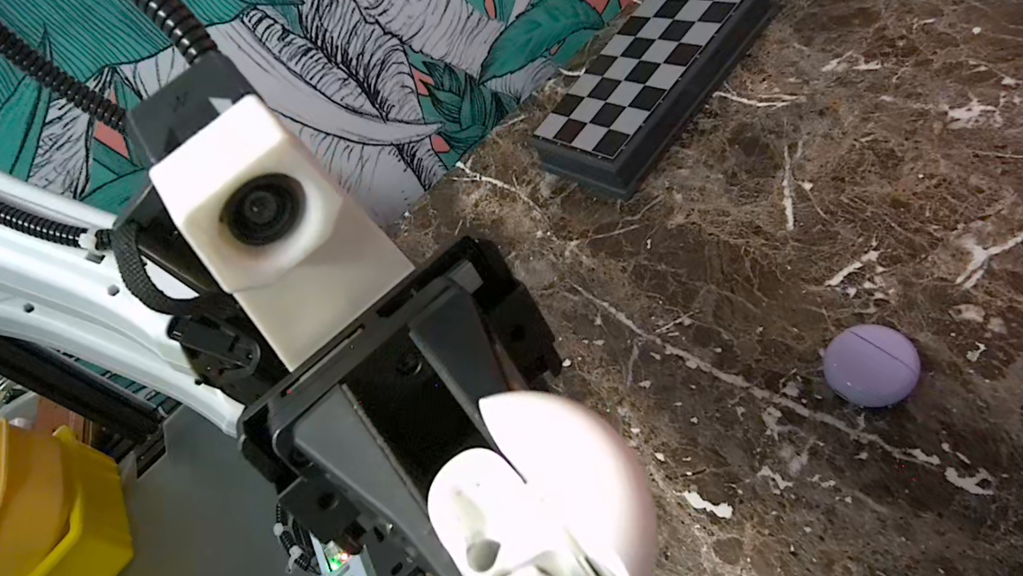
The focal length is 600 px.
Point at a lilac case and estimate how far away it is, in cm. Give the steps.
Pixel: (872, 366)
Opposite edges: (845, 399), (899, 331)
Apparent size = sqrt((899 - 845)^2 + (399 - 331)^2) = 87 px
Real size: about 5.0 cm
Distance = focal length * real size / apparent size = 600 * 5.0 / 87 = 34.5 cm
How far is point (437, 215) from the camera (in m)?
0.696
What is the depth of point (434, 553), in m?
0.141
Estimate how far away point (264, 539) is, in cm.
56.0
